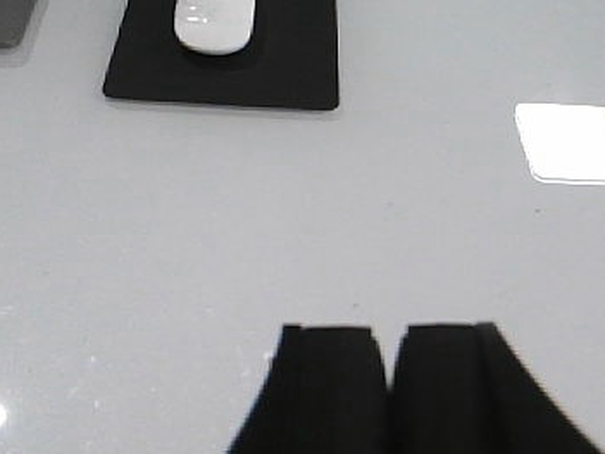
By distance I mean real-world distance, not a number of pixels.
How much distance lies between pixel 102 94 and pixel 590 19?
0.41 m

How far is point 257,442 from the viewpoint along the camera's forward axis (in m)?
0.09

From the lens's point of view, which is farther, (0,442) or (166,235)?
(166,235)

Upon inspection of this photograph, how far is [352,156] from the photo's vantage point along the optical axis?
0.57 meters

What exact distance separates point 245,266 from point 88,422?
0.395 feet

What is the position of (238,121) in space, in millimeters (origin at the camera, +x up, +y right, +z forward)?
(72, -44, 584)

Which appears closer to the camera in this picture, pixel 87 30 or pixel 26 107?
pixel 26 107

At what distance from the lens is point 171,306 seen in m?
0.48

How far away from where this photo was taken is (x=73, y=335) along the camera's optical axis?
1.512ft

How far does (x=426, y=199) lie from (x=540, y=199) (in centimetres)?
7.7

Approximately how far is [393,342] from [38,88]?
304 mm

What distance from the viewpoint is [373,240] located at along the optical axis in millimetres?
517

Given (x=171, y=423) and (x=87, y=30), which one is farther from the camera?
(x=87, y=30)

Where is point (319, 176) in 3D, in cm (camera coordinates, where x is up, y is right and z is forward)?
(3.3, 1.1, 55.3)

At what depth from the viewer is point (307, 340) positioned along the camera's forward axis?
0.362 feet

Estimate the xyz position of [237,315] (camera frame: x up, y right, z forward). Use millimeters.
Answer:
(-48, -35, 475)

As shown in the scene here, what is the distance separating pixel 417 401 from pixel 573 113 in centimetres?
56.0

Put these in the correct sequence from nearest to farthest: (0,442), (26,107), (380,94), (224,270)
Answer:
(0,442)
(224,270)
(26,107)
(380,94)

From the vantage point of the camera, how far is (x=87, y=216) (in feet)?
1.70

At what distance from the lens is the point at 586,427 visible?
44.0 cm

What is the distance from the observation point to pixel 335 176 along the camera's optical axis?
0.55 meters

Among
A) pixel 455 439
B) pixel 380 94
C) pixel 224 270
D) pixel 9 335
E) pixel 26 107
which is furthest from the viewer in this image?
pixel 380 94

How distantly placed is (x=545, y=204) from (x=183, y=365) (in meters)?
0.26
